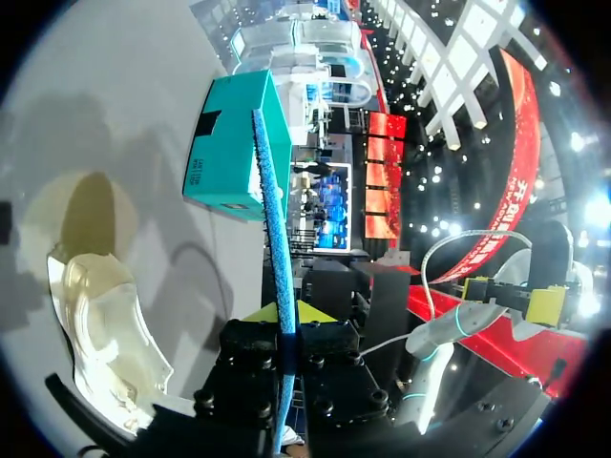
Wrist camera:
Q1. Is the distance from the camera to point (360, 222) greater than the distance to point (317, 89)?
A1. Yes.

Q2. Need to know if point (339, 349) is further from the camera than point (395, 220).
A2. No.

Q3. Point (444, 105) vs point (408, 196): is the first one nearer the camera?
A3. Yes.

